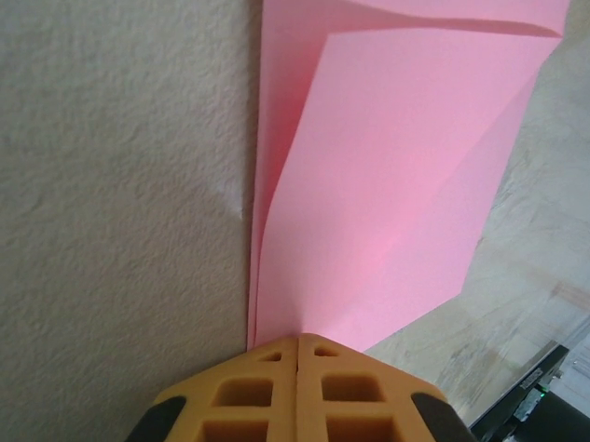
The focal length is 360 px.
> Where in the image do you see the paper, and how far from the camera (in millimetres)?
398,184, 88 mm
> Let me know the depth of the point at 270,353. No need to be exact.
About 81 mm
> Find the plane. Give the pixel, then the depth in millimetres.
I don't see the plane anywhere in the frame.
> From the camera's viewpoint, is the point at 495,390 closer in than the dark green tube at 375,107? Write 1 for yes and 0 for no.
No dark green tube in view, so I can't say.
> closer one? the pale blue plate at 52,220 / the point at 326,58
I don't see a pale blue plate.
